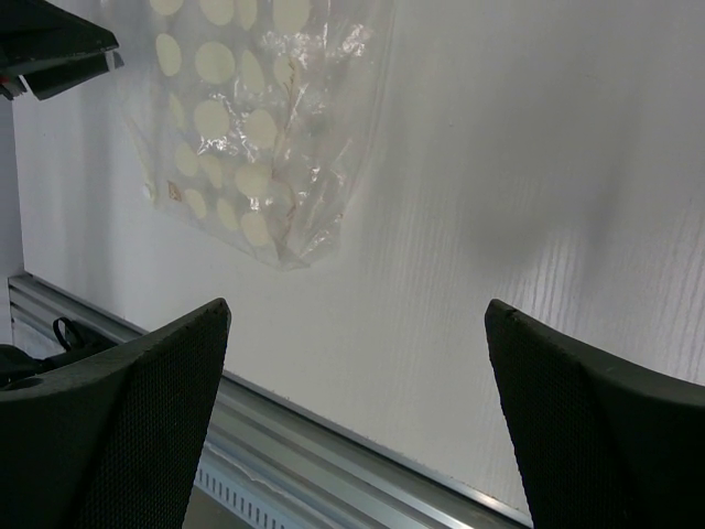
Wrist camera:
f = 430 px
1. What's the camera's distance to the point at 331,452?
36.5 centimetres
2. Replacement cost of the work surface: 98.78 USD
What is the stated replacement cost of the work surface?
98.78 USD
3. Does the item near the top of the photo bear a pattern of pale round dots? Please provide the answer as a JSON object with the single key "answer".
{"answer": "yes"}
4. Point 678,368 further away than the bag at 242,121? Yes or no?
No
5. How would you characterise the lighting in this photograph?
The lighting is rather dim and greyish, with soft shadows across the surface.
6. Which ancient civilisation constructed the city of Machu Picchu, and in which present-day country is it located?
Machu Picchu was constructed by the Inca civilisation in what is now Peru.
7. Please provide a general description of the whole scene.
A transparent plastic bag with pale yellowish dots lies on a light-coloured surface, which is edged by metal framing. Two dark gripper fingers extend into the view from the lower corners. Another black object is visible at the upper left.
